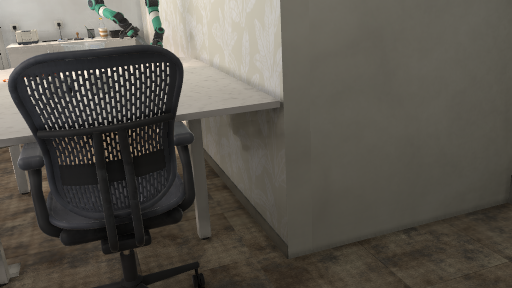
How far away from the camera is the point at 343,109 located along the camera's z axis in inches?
78.53

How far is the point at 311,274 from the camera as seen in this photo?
6.548 feet

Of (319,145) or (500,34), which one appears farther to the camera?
(500,34)

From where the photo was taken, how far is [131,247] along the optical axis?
151.5 cm

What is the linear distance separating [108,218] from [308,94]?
942 millimetres

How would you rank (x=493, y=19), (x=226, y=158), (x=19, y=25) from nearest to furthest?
(x=493, y=19), (x=226, y=158), (x=19, y=25)

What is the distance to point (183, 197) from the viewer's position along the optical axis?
159.0 cm

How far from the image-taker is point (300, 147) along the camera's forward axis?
77.67 inches

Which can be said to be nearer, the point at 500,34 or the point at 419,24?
the point at 419,24

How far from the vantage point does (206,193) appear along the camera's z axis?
224.3 centimetres

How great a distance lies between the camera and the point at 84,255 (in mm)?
2238

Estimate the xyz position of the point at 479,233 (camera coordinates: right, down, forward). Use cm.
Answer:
(108.0, 43.3, 224.3)

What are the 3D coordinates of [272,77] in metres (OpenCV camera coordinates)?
(0.069, -0.280, 1.952)

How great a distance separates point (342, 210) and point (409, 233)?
398mm

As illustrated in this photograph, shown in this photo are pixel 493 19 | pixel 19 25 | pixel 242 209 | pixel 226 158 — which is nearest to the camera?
pixel 493 19

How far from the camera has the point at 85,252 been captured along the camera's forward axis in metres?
2.264

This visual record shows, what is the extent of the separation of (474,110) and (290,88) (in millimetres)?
1002

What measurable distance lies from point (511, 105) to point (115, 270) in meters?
2.084

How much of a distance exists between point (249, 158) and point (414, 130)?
0.831 m

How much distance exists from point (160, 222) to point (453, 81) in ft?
4.882

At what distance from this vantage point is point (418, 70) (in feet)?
6.808

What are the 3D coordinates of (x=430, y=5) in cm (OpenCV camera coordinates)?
(75.2, -59.7, 200.1)
